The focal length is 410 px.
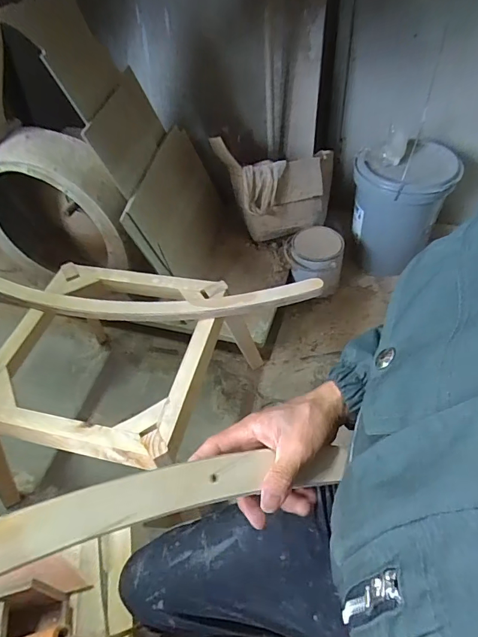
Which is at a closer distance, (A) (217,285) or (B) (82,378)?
(A) (217,285)

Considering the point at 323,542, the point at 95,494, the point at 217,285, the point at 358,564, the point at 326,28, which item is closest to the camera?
the point at 358,564

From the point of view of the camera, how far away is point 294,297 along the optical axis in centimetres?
93.4

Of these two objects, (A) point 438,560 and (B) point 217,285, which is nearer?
(A) point 438,560

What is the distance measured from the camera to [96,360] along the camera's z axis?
1366mm

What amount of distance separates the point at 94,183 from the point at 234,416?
2.440ft

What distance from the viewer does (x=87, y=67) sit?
1.093m

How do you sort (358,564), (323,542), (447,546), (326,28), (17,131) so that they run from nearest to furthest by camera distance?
(447,546)
(358,564)
(323,542)
(17,131)
(326,28)

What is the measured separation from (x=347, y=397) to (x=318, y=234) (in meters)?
1.095

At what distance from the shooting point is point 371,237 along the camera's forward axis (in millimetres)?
1547

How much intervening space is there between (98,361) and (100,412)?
21.2 centimetres

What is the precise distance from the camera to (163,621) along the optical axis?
49.8 cm

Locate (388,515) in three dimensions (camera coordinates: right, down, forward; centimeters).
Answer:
(6.3, 8.3, 17.4)

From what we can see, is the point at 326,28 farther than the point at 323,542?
Yes

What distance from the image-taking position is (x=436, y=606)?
0.452 feet

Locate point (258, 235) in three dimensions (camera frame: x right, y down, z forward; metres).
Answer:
(0.069, -0.293, 1.456)

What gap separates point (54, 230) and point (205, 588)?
1.384 meters

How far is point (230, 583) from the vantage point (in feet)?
1.591

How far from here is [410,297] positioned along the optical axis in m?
0.261

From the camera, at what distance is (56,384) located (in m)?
1.283

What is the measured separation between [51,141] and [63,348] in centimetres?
61.5

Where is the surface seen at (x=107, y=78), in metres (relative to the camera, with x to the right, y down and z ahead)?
(-0.359, -0.657, 1.124)

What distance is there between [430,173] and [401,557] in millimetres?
1419
